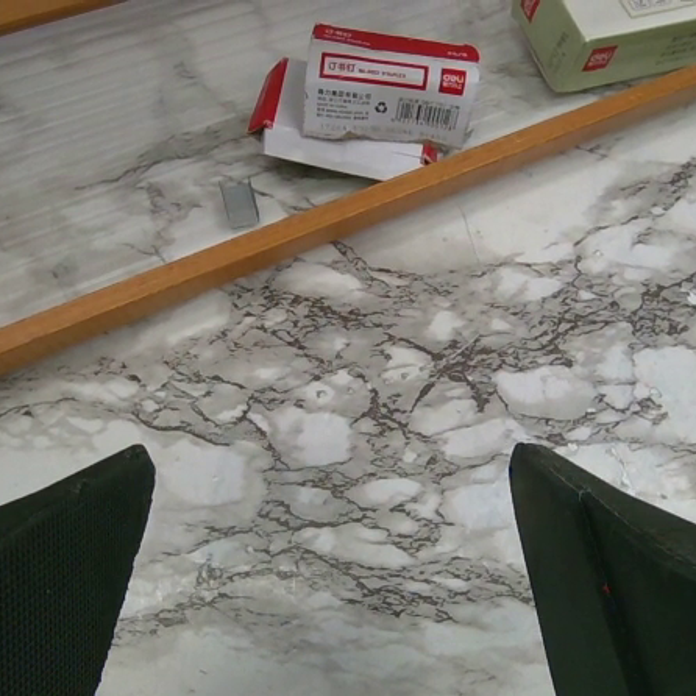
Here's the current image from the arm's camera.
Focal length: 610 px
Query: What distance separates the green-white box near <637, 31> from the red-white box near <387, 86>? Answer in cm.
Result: approx 11.9 cm
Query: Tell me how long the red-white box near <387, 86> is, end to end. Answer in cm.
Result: It comes to about 6.8 cm.
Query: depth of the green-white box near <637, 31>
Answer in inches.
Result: The depth is 10.4 in.
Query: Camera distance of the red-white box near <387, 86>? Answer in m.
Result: Maybe 0.241 m.
